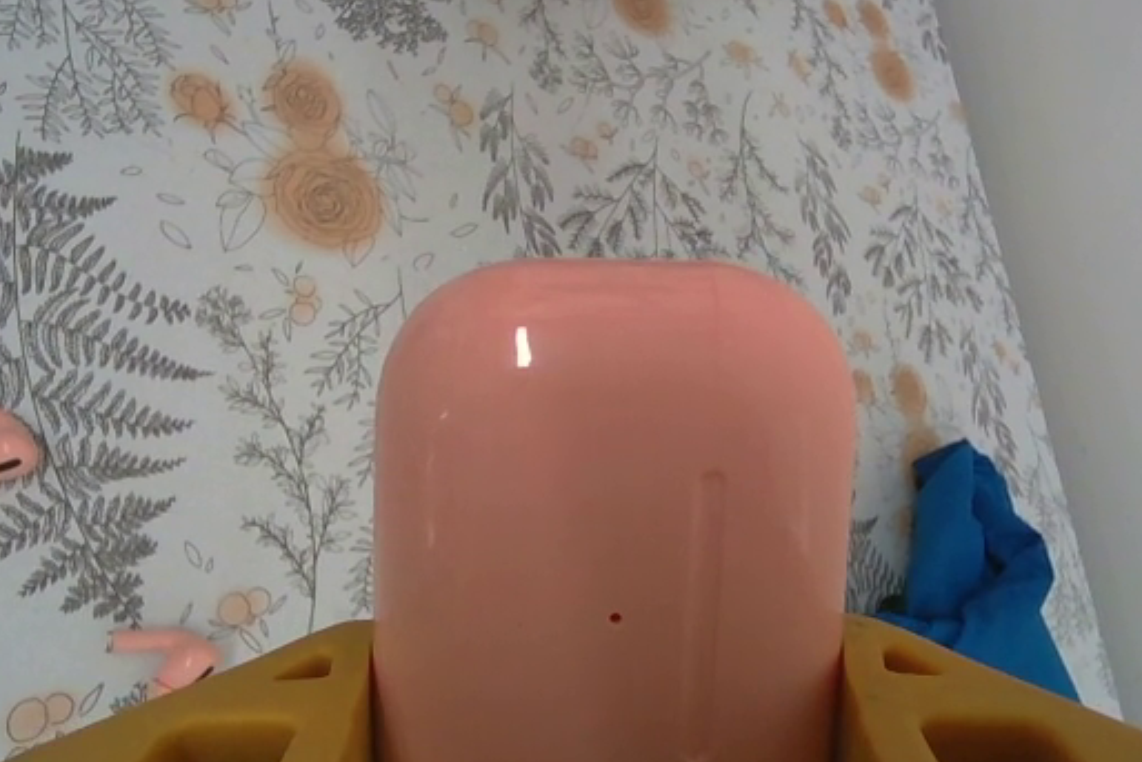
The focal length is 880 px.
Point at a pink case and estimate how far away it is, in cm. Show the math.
Position in the image: (614, 443)
Edge pixels: (376, 572), (845, 572)
Apparent size = 845 - 376 = 469 px
Real size ≈ 4.2 cm
Depth = focal length * real size / apparent size = 880 * 4.2 / 469 = 7.9 cm
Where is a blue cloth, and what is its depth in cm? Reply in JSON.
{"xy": [980, 565], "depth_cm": 41.3}
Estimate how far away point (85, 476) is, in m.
0.269
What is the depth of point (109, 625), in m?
0.261
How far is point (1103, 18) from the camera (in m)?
0.574
